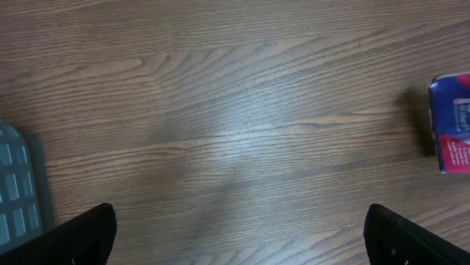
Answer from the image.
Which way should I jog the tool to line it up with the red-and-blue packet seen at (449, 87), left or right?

right

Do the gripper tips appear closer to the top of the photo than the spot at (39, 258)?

yes

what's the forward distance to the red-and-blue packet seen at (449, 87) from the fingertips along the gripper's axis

approximately 22 centimeters

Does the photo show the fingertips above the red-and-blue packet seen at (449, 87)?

no

